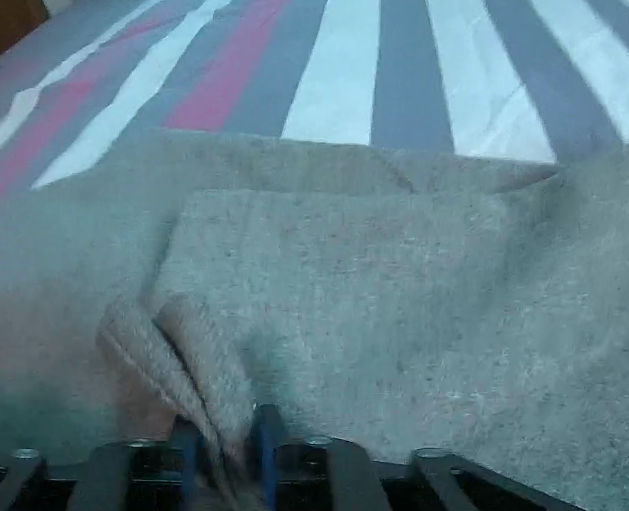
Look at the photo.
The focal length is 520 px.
Camera-to-spot at (15, 387) range?
around 18.9 cm

How far does the camera sit from the spot at (382, 113)?
around 30.4 cm

If I'm looking through this camera, how far away is the spot at (543, 84)?
around 29.9 cm

What distance separates the spot at (196, 225) from the camera?
around 22.4 cm

In terms of distance to the camera, which is greater: the spot at (572, 75) or the spot at (313, 305)?
the spot at (572, 75)

What's the spatial distance between the spot at (15, 387) and the spot at (196, 225)?
around 10.7 cm

Compute the depth of the spot at (624, 91) in camera coordinates.
around 27.7 cm

Using depth, how far is the spot at (313, 305) from the spot at (543, 84)?
around 22.7 cm

